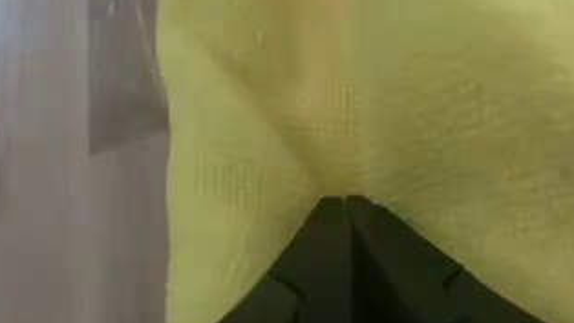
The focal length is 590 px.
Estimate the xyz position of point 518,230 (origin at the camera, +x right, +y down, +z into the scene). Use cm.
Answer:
(3.8, 1.1, 10.0)

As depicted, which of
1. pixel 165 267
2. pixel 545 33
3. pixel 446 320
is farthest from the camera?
pixel 165 267

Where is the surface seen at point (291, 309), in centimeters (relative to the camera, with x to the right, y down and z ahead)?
(0.0, 1.6, 6.6)

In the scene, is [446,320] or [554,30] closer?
[446,320]

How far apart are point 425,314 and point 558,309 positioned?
4.0 centimetres

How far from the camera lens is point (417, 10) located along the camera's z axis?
11.0 cm

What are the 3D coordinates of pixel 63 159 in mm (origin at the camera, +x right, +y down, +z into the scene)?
(-56, -1, 149)

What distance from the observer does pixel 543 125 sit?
9.6 centimetres

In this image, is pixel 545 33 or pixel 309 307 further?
pixel 545 33

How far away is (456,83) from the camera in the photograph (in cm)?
10.3

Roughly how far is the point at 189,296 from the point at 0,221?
0.060m

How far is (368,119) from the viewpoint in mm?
114

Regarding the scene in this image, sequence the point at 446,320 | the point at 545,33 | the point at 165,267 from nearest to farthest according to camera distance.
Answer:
the point at 446,320 → the point at 545,33 → the point at 165,267

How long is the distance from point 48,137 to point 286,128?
0.072m

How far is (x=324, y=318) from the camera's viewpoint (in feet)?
0.211

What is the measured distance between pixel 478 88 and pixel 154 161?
0.251 ft

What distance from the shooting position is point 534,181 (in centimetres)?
9.8

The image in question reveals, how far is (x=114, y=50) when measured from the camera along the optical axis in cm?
16.6

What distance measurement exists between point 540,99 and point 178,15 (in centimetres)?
7.7

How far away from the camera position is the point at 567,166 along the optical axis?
96 millimetres

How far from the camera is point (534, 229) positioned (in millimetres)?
99

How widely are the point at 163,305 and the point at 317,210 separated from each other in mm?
42

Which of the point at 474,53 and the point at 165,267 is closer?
the point at 474,53
